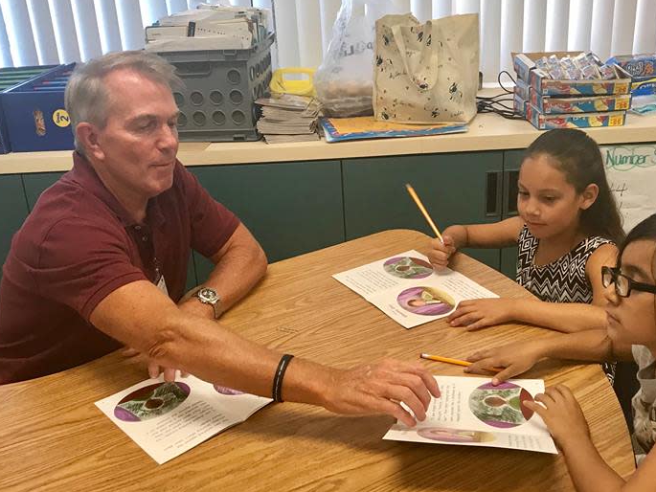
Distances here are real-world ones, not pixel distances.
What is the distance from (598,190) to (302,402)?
90cm

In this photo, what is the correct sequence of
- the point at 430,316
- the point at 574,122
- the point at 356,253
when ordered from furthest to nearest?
the point at 574,122 > the point at 356,253 > the point at 430,316

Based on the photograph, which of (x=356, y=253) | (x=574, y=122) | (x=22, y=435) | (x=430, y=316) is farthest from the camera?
(x=574, y=122)

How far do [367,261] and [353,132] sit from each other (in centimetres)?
70

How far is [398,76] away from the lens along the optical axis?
7.41 feet

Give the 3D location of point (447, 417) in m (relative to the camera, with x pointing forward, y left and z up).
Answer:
(1.08, -0.18, -0.26)

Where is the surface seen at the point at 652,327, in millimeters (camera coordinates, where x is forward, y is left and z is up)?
(1037, -474, -119)

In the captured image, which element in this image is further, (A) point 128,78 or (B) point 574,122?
(B) point 574,122

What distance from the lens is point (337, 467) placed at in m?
1.01

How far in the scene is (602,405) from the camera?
1.12 metres

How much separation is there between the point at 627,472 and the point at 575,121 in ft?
4.82

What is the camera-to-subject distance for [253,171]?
228 cm

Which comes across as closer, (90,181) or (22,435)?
(22,435)

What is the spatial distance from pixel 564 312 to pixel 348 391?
48cm

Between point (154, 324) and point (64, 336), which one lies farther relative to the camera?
point (64, 336)

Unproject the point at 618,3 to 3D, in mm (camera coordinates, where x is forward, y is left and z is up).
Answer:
(2619, -1072, 896)

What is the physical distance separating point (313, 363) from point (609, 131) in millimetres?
1465

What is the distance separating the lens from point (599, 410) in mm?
1106

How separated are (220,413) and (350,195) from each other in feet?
4.13

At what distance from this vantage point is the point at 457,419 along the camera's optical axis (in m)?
1.07

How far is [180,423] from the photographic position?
113cm

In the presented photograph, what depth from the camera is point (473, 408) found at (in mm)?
1101

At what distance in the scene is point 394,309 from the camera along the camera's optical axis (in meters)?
1.42
